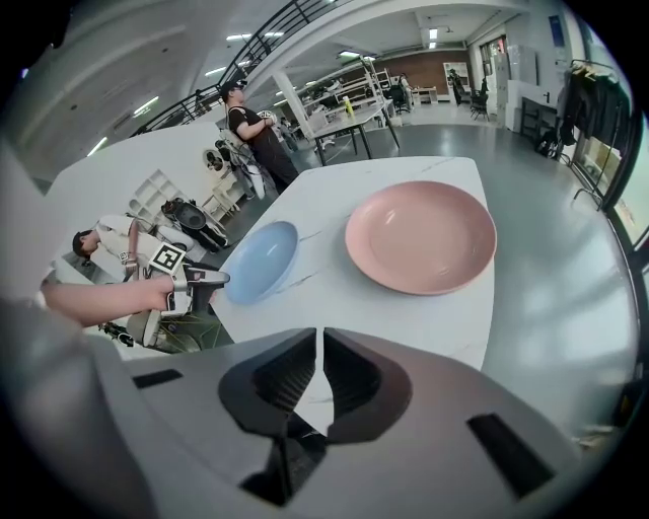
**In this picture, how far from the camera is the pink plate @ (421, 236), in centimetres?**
25.2 centimetres

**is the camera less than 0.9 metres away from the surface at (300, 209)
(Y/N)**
Y

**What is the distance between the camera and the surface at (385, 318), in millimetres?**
212 millimetres

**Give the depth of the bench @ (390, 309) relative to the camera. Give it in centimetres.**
21.7 centimetres

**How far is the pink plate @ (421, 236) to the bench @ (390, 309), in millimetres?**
144 millimetres

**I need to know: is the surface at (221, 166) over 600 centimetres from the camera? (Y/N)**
N

